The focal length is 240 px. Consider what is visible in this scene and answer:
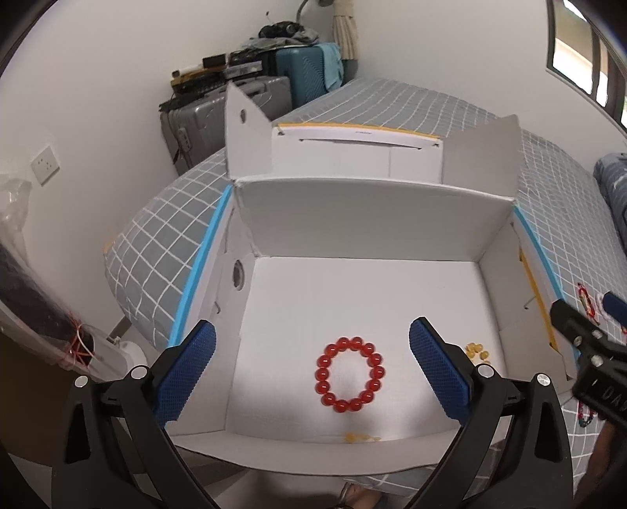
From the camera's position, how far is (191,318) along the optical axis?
0.495ft

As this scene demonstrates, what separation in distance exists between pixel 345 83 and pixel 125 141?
3.534 ft

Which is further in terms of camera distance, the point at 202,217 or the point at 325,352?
the point at 202,217

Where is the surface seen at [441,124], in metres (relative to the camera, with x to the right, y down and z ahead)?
(0.479, -0.495, 0.703)

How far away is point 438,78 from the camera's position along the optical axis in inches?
31.83

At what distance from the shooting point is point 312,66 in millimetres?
774

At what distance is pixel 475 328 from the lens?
242mm

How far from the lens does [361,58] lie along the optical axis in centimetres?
93.4

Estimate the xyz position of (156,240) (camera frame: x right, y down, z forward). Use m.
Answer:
(-0.261, -0.029, 0.345)

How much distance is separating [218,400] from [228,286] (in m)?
0.11

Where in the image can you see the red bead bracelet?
(350, 374)

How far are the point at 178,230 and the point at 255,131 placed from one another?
0.662 feet

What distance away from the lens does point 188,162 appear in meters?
0.68

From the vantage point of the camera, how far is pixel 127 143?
0.57m

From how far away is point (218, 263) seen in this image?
0.20 m

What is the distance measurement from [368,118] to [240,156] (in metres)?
0.64

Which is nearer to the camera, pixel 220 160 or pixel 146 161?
pixel 220 160

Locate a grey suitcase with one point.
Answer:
(220, 118)

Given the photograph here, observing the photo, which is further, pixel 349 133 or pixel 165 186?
pixel 165 186
